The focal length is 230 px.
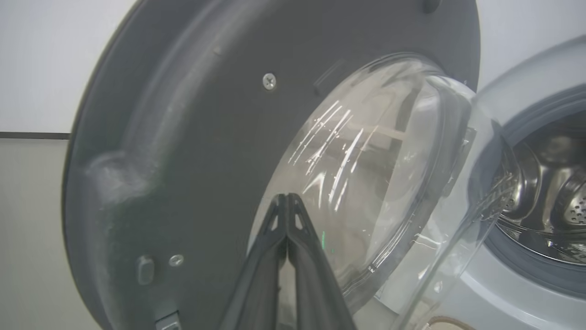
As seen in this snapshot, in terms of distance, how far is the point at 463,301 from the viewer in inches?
16.57

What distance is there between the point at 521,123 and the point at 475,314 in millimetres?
364

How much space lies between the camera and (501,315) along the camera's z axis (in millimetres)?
390

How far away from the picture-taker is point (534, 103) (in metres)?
0.29

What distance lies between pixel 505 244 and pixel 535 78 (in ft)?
0.90

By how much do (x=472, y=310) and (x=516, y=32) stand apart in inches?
18.71

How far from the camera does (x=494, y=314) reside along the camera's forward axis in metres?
0.40

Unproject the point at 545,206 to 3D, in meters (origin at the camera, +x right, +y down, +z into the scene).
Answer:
(0.396, 0.072, 0.337)

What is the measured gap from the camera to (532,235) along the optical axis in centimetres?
35.3

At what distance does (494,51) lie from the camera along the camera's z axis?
0.942ft

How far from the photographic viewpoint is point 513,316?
0.38 meters

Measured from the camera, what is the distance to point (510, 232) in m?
0.37

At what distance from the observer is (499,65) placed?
0.950 ft

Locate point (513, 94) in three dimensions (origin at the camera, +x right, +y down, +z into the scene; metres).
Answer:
(0.299, -0.091, 0.297)

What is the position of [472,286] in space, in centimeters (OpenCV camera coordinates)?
(33.5, 23.4, 41.1)
